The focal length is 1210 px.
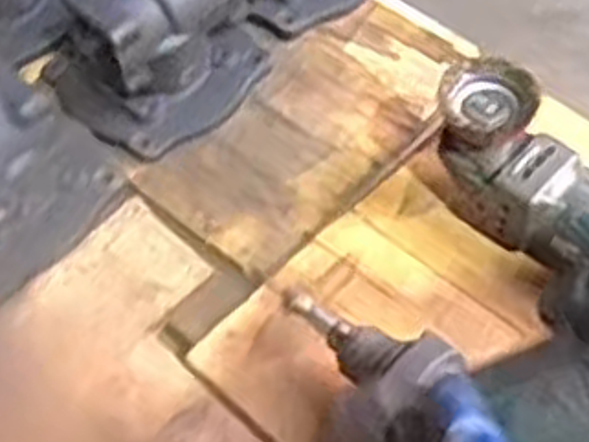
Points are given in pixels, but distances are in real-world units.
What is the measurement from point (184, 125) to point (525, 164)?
10.76 inches

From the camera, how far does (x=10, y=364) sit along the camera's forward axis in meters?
0.841

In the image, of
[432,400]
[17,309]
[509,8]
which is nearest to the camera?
[432,400]

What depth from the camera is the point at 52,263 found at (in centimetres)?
88.2

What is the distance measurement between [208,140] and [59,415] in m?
0.245

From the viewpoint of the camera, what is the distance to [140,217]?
2.932ft

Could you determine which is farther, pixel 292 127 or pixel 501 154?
pixel 292 127

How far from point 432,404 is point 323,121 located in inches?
10.73

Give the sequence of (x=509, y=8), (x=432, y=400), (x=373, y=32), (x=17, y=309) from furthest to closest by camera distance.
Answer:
1. (x=509, y=8)
2. (x=373, y=32)
3. (x=17, y=309)
4. (x=432, y=400)

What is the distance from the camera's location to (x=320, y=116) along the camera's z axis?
3.086ft

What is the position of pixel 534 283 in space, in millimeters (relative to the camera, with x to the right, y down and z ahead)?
(169, 44, 850)

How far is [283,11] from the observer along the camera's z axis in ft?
3.259

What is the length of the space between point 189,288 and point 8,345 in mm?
132

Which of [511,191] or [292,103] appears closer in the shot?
[511,191]

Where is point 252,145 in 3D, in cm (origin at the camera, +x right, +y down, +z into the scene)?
(-3.2, -5.8, 92.7)

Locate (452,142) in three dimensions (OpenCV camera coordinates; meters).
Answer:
(0.109, -0.055, 0.831)

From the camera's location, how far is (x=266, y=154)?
0.922m

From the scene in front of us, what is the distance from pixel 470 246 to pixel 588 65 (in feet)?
1.096

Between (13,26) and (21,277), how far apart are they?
22.9 centimetres

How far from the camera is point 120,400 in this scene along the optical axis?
0.804m

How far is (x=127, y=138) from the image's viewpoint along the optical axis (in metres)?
0.928

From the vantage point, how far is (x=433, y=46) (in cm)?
97.5
